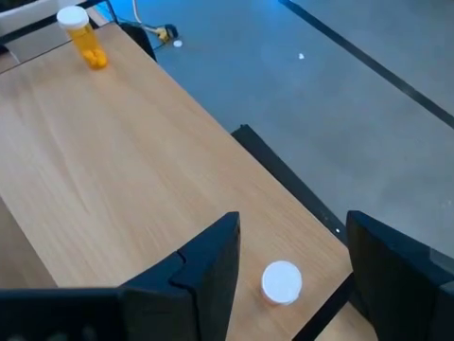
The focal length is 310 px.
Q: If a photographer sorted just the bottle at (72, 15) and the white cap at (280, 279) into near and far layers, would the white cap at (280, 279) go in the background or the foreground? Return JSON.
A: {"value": "the foreground"}
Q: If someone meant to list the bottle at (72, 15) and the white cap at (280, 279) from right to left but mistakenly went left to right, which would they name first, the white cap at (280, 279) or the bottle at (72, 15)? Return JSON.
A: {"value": "the bottle"}
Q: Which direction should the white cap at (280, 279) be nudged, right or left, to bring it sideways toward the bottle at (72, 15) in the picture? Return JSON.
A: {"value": "left"}
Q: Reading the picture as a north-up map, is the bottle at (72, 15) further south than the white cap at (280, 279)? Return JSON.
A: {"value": "no"}
